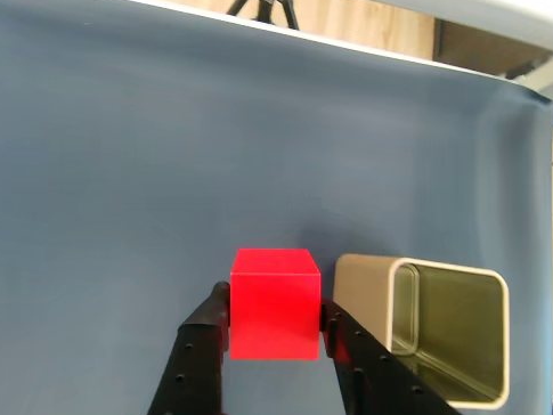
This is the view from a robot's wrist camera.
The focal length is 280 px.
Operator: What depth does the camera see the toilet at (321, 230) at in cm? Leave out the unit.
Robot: no toilet visible
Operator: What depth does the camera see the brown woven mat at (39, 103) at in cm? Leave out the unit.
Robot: not in this picture
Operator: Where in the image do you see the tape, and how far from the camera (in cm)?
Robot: not in frame
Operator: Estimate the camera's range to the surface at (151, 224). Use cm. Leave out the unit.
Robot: 21.3
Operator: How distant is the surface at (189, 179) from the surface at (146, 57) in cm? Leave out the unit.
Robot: 10.3
